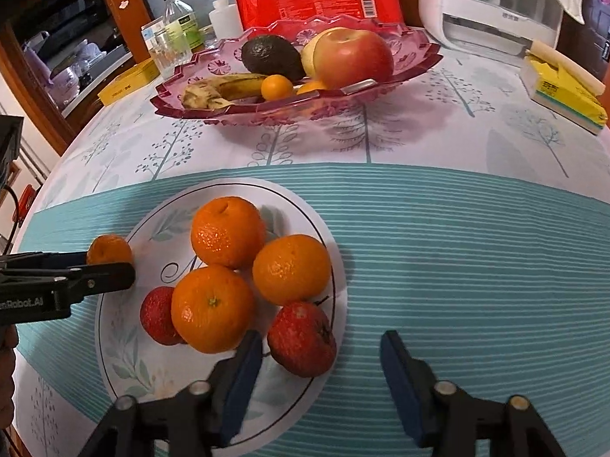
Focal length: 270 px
<question>What is the distance between the red strawberry at (x=299, y=336) and the plate at (x=146, y=370), measured point to point?</question>
<answer>11.9 cm</answer>
<question>How far away from the viewer does the avocado sit?</question>
<answer>21.9 cm</answer>
<question>Determine the physical width of the red strawberry at (x=299, y=336).</question>
<answer>2.9 cm</answer>
